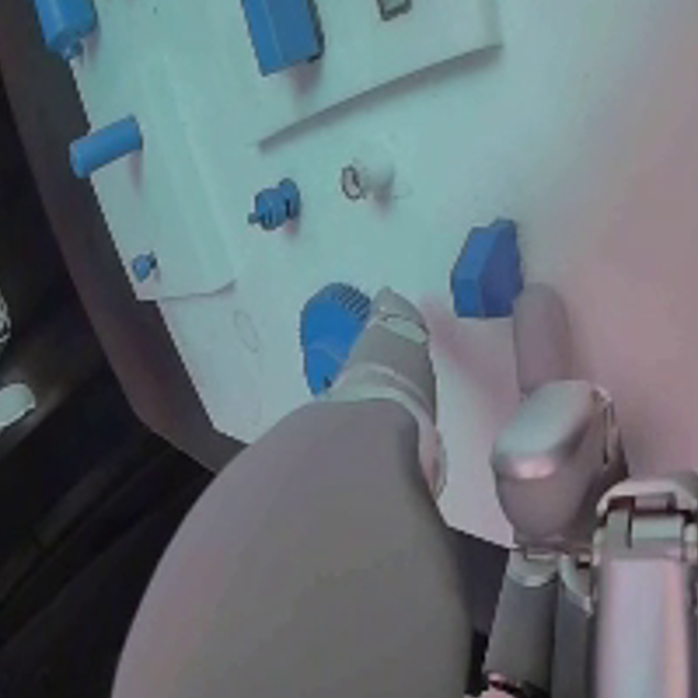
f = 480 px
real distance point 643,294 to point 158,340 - 373 mm
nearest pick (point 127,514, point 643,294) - point 643,294
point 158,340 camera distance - 397 mm
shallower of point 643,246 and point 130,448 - point 643,246
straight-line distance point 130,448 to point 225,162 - 1122 mm
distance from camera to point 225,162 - 214 mm
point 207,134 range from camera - 215 mm
